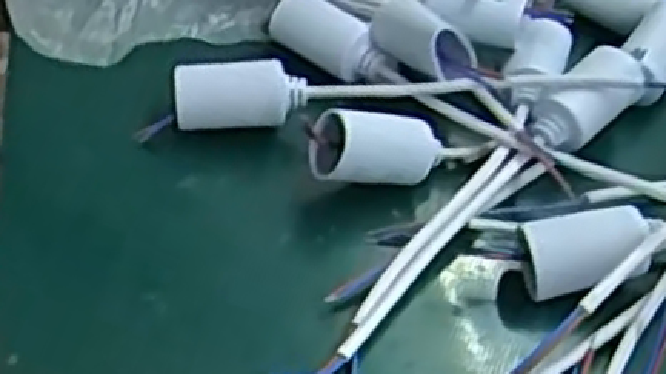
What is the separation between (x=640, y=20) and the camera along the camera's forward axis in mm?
505

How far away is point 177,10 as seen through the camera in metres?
0.503

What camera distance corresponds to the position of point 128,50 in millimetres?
476

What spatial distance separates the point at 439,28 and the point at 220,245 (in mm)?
123

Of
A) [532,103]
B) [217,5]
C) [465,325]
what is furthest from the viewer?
[217,5]

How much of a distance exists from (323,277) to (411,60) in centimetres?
10.5

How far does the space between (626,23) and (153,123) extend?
0.727 feet

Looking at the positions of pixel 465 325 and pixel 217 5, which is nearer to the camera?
pixel 465 325

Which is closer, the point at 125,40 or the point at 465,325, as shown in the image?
the point at 465,325

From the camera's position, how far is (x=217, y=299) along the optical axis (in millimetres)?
399

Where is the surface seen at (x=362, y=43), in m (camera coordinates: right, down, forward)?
(0.012, -0.061, 0.477)

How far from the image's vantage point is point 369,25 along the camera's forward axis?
0.472 m

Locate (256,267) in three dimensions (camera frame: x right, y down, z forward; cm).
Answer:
(-2.9, 3.0, 41.4)

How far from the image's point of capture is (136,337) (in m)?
0.383

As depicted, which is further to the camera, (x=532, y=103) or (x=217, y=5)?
(x=217, y=5)

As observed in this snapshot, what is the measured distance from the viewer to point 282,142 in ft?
1.485

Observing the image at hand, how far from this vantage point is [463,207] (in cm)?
42.6

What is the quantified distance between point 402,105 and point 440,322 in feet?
0.300

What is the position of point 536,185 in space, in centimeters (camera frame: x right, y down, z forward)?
(8.1, 0.0, 44.6)

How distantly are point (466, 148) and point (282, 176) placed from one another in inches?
2.98

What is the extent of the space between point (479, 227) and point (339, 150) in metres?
0.061

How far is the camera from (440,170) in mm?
451

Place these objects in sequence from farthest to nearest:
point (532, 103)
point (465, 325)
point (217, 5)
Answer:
point (217, 5), point (532, 103), point (465, 325)
